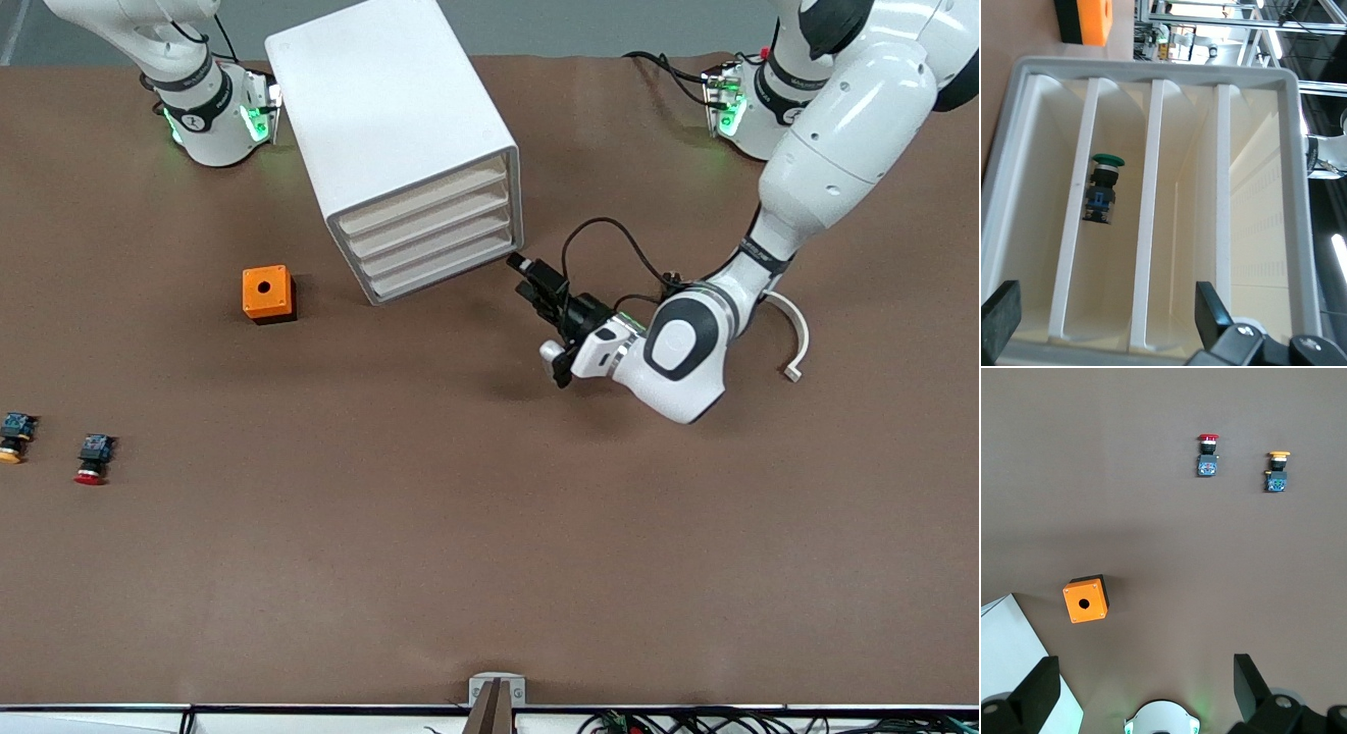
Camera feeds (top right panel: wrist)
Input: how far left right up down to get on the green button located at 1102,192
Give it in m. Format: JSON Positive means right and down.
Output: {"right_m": -0.017, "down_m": -0.042}
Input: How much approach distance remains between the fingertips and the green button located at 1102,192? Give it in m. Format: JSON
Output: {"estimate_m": 0.167}
